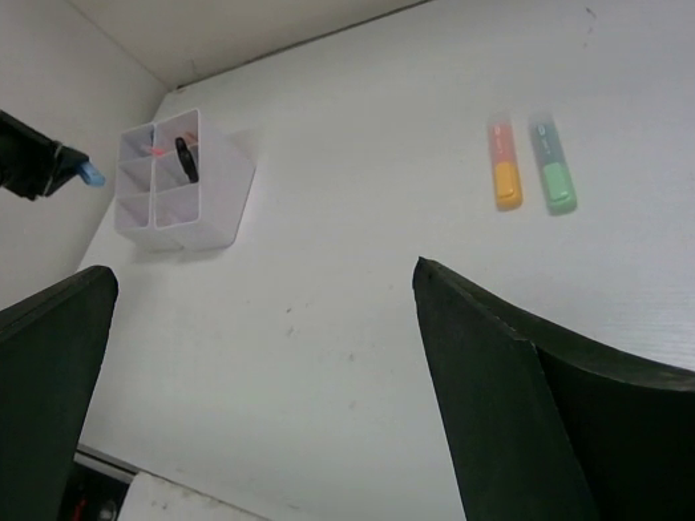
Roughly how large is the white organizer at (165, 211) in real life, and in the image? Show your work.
Real size ≈ 19.2 cm
Edge pixels: (184, 113), (184, 247)
Size in the image = 247 − 113 = 134 px
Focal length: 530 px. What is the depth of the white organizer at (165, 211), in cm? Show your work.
Depth = focal length × real size ÷ size in the image = 530 × 19.2 ÷ 134 = 75.9 cm
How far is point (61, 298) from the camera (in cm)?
11.4
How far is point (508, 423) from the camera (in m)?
0.088
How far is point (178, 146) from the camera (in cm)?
72.3
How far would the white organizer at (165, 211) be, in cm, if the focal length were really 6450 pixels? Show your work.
Depth = focal length × real size ÷ size in the image = 6450 × 19.2 ÷ 134 = 924.2 cm
